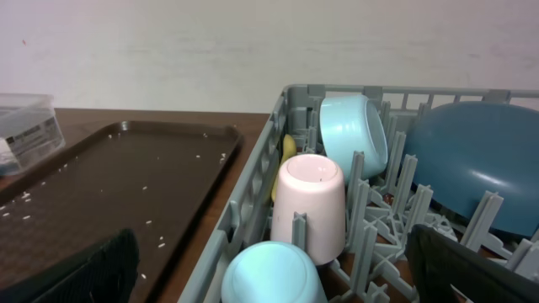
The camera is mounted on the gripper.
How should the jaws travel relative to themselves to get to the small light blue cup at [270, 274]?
0.2 cm right, 5.8 cm down and 4.0 cm forward
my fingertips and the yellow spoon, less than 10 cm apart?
no
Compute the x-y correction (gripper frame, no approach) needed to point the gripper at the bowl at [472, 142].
21.9 cm right and 4.2 cm down
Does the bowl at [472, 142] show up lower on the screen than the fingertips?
no
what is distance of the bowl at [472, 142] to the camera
28.9 cm
